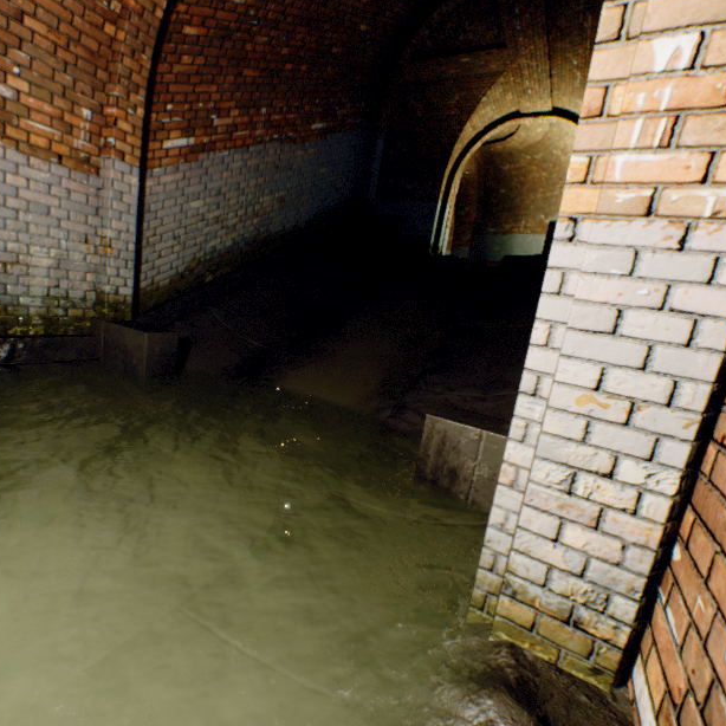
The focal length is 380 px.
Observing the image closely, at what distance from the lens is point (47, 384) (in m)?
3.36

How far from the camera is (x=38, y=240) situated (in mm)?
3424

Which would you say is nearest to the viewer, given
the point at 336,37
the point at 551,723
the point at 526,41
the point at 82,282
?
the point at 551,723

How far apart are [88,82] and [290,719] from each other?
191 inches

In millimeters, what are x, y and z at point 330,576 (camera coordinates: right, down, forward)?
(-161, 1062, 1867)

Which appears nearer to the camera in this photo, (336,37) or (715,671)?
(715,671)

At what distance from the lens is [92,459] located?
9.22 ft

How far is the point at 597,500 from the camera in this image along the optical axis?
3.67 feet

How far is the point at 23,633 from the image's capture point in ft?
4.97

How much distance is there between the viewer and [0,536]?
6.55 feet

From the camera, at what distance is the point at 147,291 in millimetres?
4404

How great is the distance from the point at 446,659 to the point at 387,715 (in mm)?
263

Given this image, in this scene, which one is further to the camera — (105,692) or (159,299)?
(159,299)

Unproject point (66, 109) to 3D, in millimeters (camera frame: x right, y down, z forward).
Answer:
(-2633, -2250, 3371)

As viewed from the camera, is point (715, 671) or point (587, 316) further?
point (587, 316)

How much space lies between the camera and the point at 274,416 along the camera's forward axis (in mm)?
3566

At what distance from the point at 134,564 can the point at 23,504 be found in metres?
0.95

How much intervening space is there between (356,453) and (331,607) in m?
1.55

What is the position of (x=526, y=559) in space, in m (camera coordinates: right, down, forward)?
(0.53, 0.64, 1.22)

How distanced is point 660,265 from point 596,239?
16cm

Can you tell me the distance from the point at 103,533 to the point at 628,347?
8.73 feet

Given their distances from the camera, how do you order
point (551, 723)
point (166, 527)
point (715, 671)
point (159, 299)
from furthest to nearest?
point (159, 299), point (166, 527), point (551, 723), point (715, 671)

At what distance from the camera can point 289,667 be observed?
1362 mm
